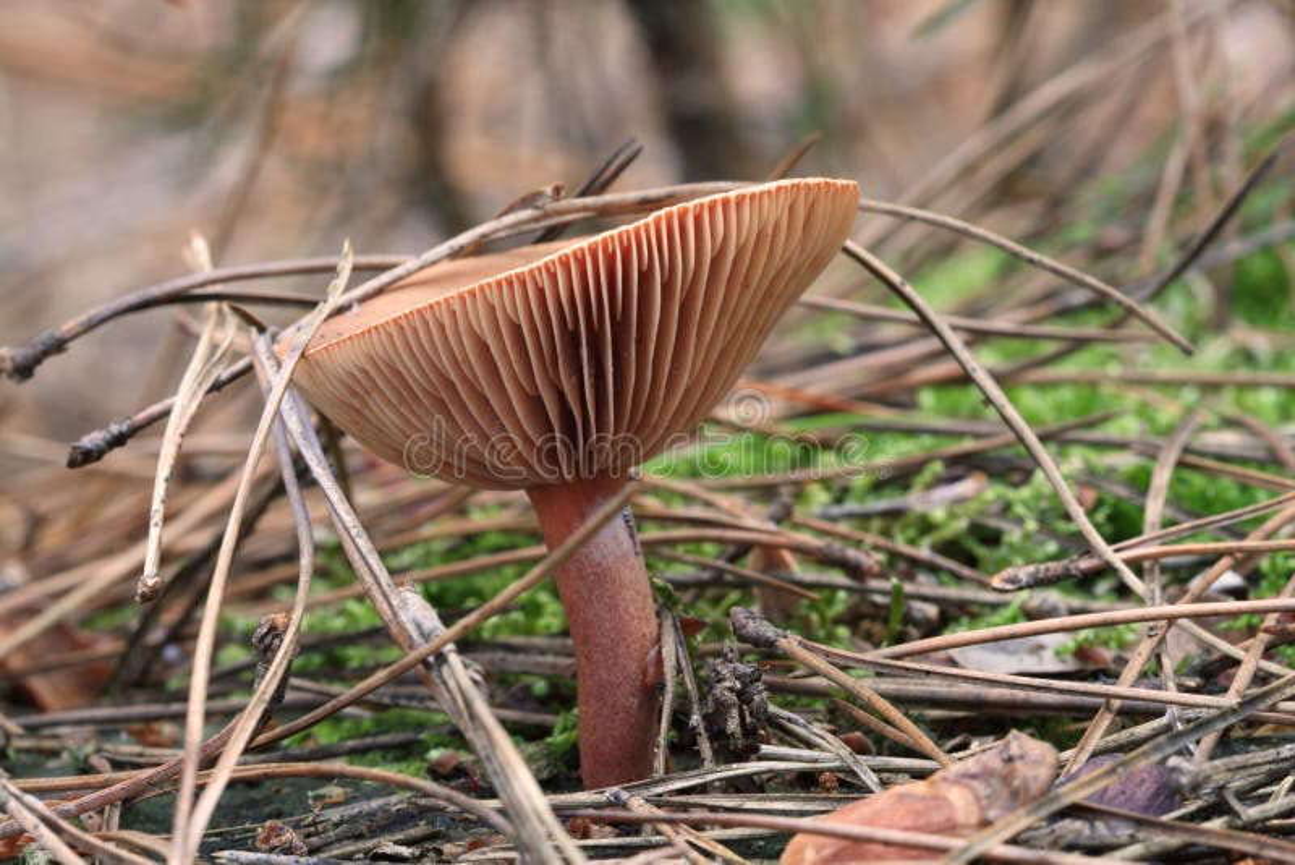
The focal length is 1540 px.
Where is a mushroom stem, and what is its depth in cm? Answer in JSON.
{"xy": [606, 630], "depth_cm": 17.3}
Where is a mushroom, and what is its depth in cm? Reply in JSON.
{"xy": [578, 392], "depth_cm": 16.3}
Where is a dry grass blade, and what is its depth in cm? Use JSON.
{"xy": [287, 635], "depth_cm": 15.5}
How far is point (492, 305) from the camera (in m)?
0.15
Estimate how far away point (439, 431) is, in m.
0.17
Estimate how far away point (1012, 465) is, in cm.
22.7
